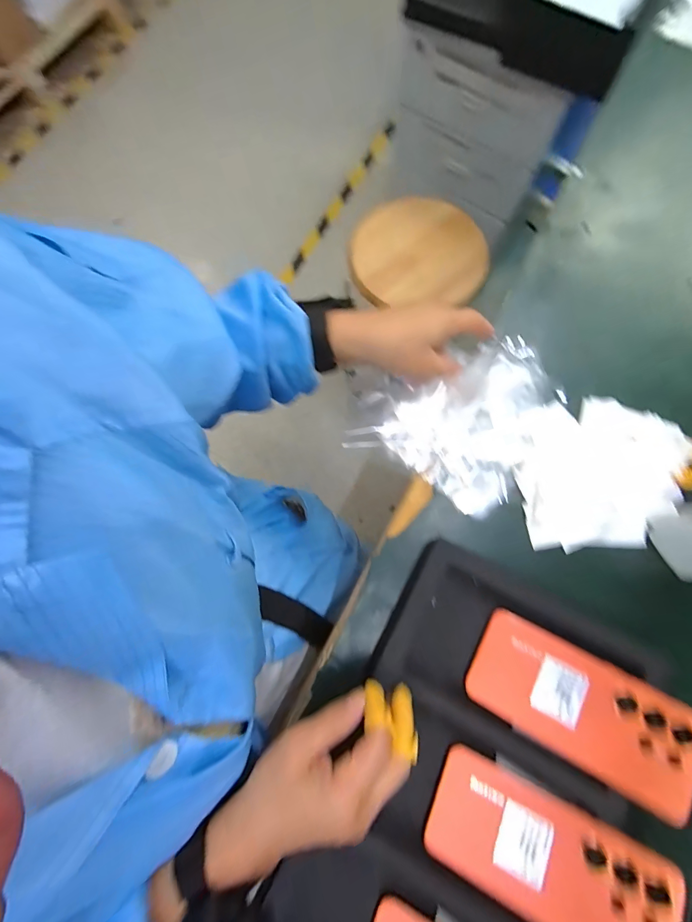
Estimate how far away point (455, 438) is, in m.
0.379
